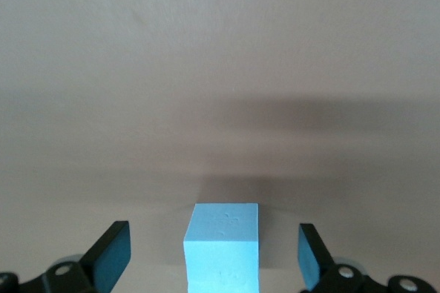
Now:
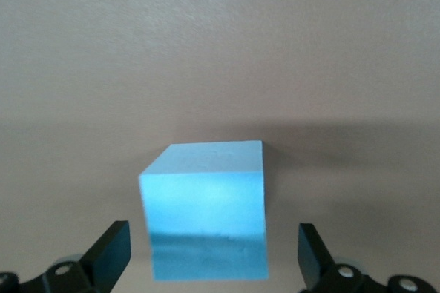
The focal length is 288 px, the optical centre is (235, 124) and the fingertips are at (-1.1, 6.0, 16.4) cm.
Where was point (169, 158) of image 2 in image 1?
[198, 221]
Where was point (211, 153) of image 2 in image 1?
[224, 218]
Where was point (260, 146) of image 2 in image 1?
[256, 211]
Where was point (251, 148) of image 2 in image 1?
[250, 214]
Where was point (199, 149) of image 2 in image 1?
[216, 211]
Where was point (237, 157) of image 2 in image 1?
[242, 224]
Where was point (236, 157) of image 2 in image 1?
[241, 224]
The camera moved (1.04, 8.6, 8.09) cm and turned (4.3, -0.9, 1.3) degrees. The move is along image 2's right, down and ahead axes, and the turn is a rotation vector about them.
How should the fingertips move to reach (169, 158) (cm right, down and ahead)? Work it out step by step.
In image 1: (198, 221)
Lens distortion: small
Corrected for the turn = (198, 221) rotated by (-4.3, 0.9, -1.3) degrees = (204, 246)
Parallax in y = 246 - 158 = 88 px
Pixels from centre = 246 - 124 = 122 px
Depth = (focal length * move down - pixels from centre * move ahead) / parallax = (288 * 8.6 - 122 * 8.09) / 88 = (2476.8 - 986.98) / 88 = 1489.82 / 88 = 16.9 cm
Right of the camera = (x - centre x) * depth / focal length = (169 - 235) * 16.9 / 288 = -3.9 cm
Down from the camera = (y - centre y) * depth / focal length = (158 - 124) * 16.9 / 288 = 2.0 cm
From the fingertips = (right, down, depth) - fingertips = (-3.9, 2.0, 16.9) - (-1.1, 6.0, 16.4) = (-2.8, -4.0, 0.5) cm
Would closing now pinch that exact spot? no
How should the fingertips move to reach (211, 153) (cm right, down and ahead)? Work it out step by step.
In image 1: (224, 218)
Lens distortion: small
Corrected for the turn = (224, 218) rotated by (-4.3, 0.9, -1.3) degrees = (231, 243)
Parallax in y = 243 - 153 = 90 px
Pixels from centre = 243 - 124 = 119 px
Depth = (focal length * move down - pixels from centre * move ahead) / parallax = (288 * 8.6 - 119 * 8.09) / 90 = (2476.8 - 962.71) / 90 = 1514.09 / 90 = 16.8 cm
Right of the camera = (x - centre x) * depth / focal length = (211 - 235) * 16.8 / 288 = -1.4 cm
Down from the camera = (y - centre y) * depth / focal length = (153 - 124) * 16.8 / 288 = 1.7 cm
From the fingertips = (right, down, depth) - fingertips = (-1.4, 1.7, 16.8) - (-1.1, 6.0, 16.4) = (-0.3, -4.3, 0.4) cm
Would closing now pinch that exact spot? no
